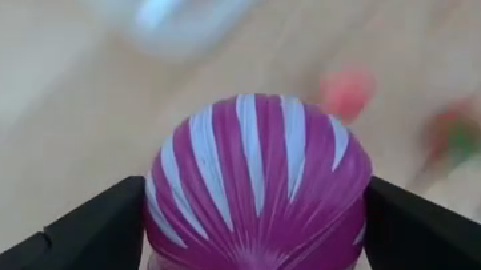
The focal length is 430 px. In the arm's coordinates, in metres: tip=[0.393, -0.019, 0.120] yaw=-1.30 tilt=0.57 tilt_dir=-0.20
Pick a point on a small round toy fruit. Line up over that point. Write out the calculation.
Small round toy fruit: pixel (256, 212)
Spot straight below the gripper: (256, 198)
Offset right in the image: about -0.008 m
Offset up in the image: about -0.003 m
Image right, in the arm's axes = (cos(yaw), sin(yaw)) = (cos(-1.30), sin(-1.30)) = (0.267, -0.964)
Image up, in the arm's axes = (-sin(yaw), cos(yaw)) = (0.964, 0.267)
Move = offset right * image right + offset up * image up = -0.008 * (0.267, -0.964) + (-0.003) * (0.964, 0.267) = (-0.005, 0.007) m
Goal = tip + move = (0.393, -0.019) + (-0.005, 0.007) = (0.388, -0.012) m
Length of the move = sqrt((-0.005)^2 + 0.007^2) = 0.009 m
Lined up to begin with (within 0.02 m)? 0.009 < 0.02, so yes
